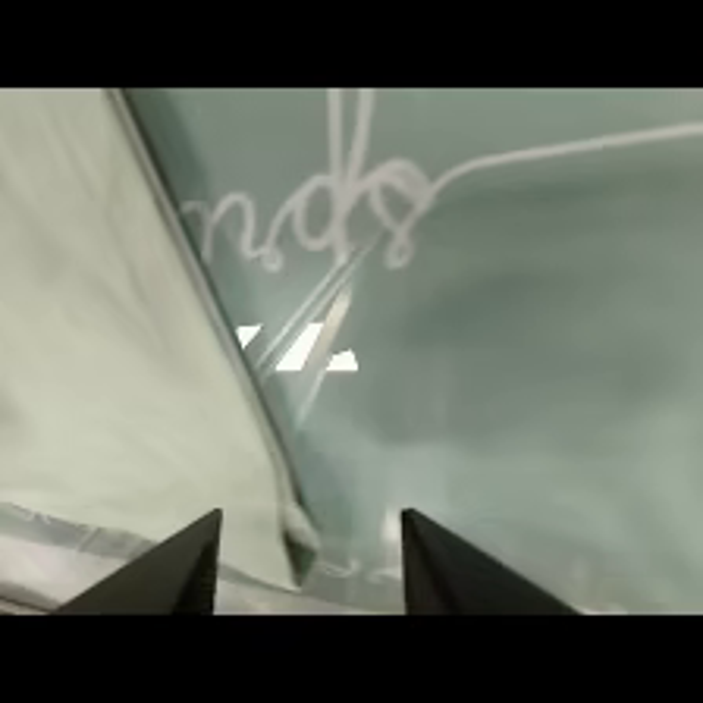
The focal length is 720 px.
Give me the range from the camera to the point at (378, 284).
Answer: 0.164 m
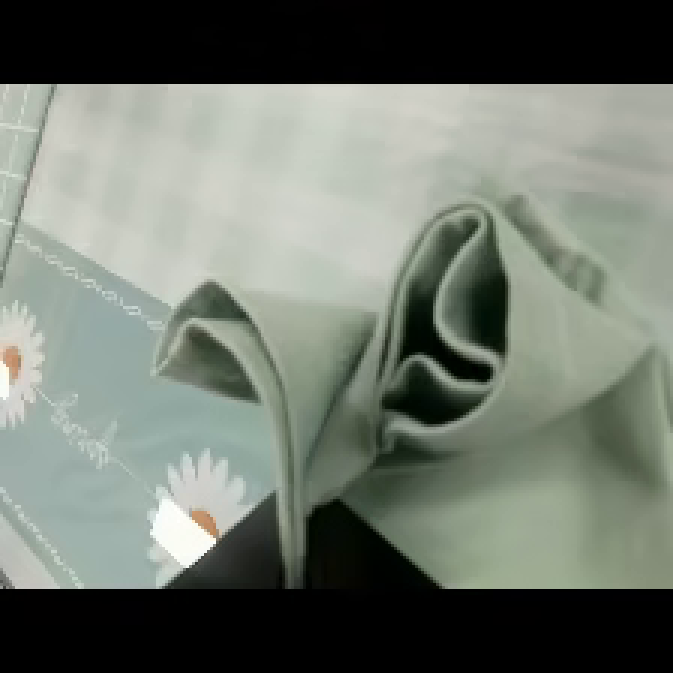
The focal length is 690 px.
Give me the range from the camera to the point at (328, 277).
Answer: 0.426 m
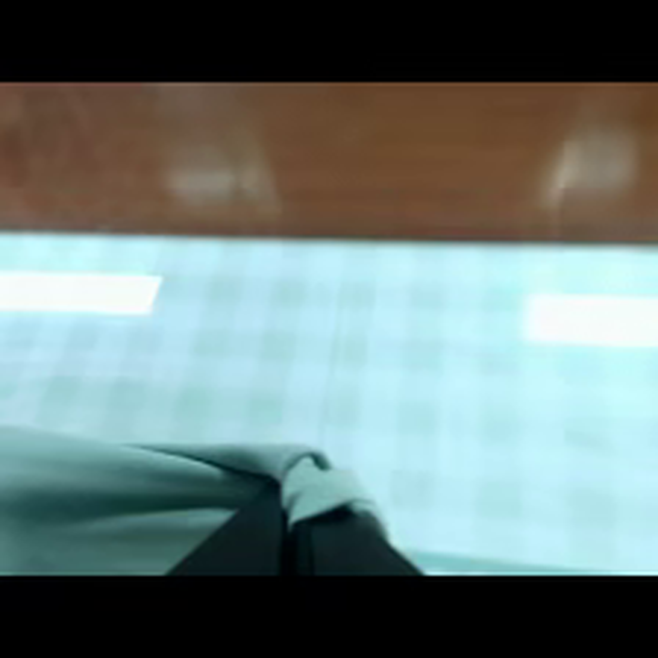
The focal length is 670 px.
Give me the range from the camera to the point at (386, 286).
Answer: 0.757 m
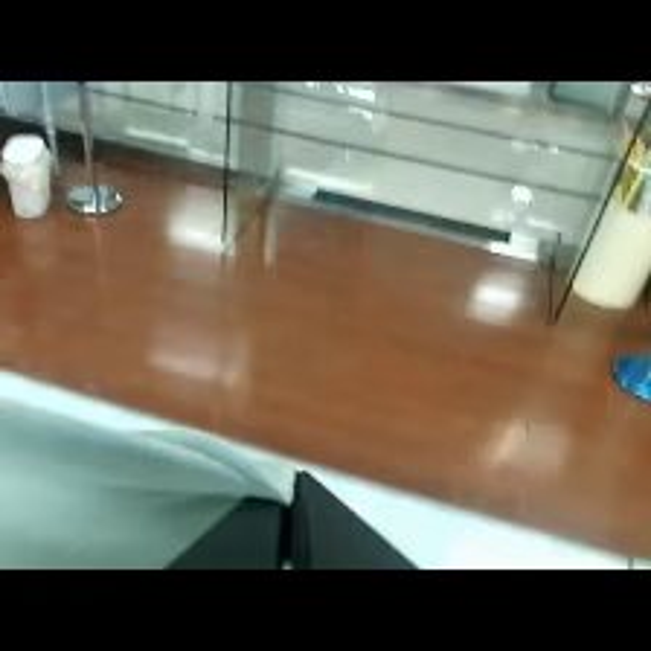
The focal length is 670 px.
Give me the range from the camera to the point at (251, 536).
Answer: 0.146 m
